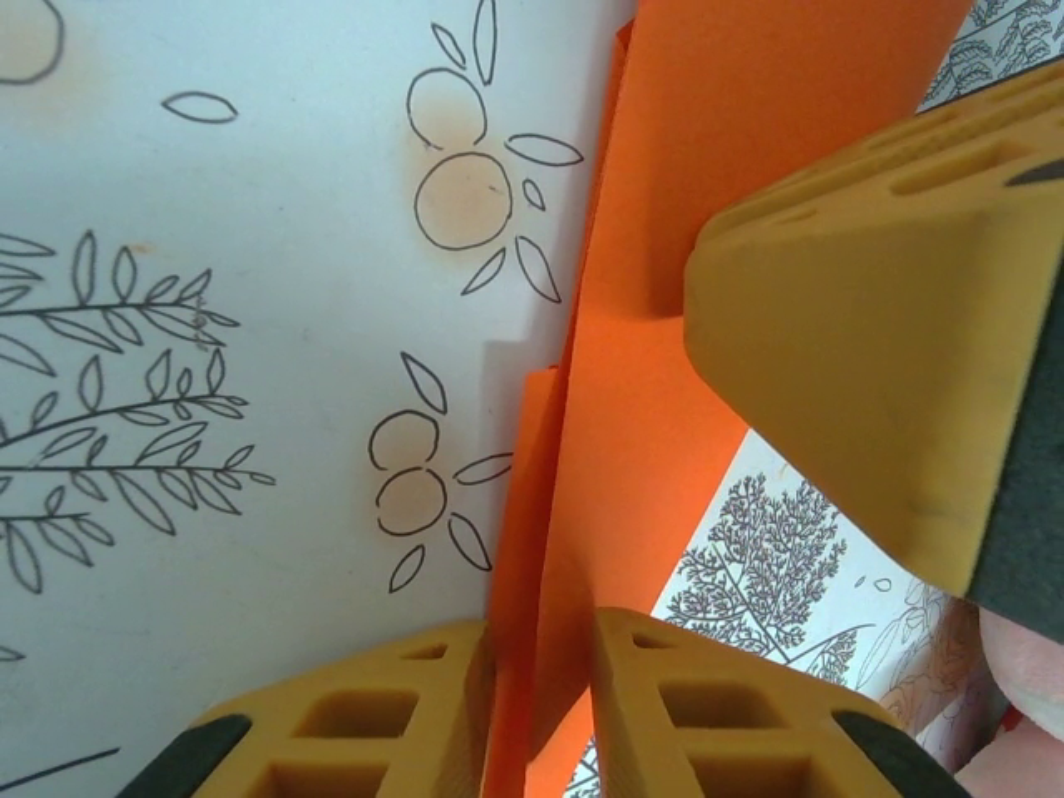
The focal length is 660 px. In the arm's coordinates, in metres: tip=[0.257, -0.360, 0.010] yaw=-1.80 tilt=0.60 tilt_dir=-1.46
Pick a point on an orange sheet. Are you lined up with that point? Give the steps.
Orange sheet: pixel (748, 90)
Spot straight below the gripper: (536, 641)
Offset right in the picture ≈ 0.032 m
Offset up in the picture ≈ 0.074 m
Picture right, in the arm's axes = (cos(yaw), sin(yaw)) = (cos(-1.80), sin(-1.80)) = (-0.227, -0.974)
Picture up, in the arm's axes = (-sin(yaw), cos(yaw)) = (0.974, -0.227)
Move = offset right × picture right + offset up × picture up = 0.032 × (-0.227, -0.974) + 0.074 × (0.974, -0.227) = (0.065, -0.048) m
Goal = tip + move = (0.257, -0.360) + (0.065, -0.048) = (0.322, -0.408) m
Distance to move = √(0.065² + (-0.048)²) = 0.081 m
Lined up (within 0.02 m)? 0.081 ≥ 0.02, so no
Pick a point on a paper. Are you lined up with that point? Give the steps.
Paper: pixel (353, 178)
Spot straight below the gripper: (536, 641)
Offset right in the picture ≈ -0.020 m
Offset up in the picture ≈ 0.063 m
Picture right, in the arm's axes = (cos(yaw), sin(yaw)) = (cos(-1.80), sin(-1.80)) = (-0.227, -0.974)
Picture up, in the arm's axes = (-sin(yaw), cos(yaw)) = (0.974, -0.227)
Move = offset right × picture right + offset up × picture up = -0.020 × (-0.227, -0.974) + 0.063 × (0.974, -0.227) = (0.066, 0.005) m
Goal = tip + move = (0.257, -0.360) + (0.066, 0.005) = (0.323, -0.355) m
Distance to move = √(0.066² + 0.005²) = 0.066 m
Lined up (within 0.02 m)? 0.066 ≥ 0.02, so no
